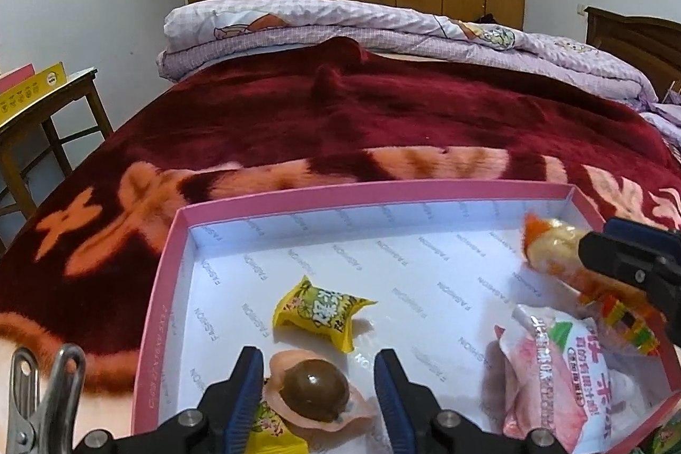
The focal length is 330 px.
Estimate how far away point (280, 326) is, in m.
0.160
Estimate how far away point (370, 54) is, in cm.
59.4
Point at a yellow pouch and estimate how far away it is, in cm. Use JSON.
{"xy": [313, 308], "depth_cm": 14.4}
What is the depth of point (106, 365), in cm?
14.9
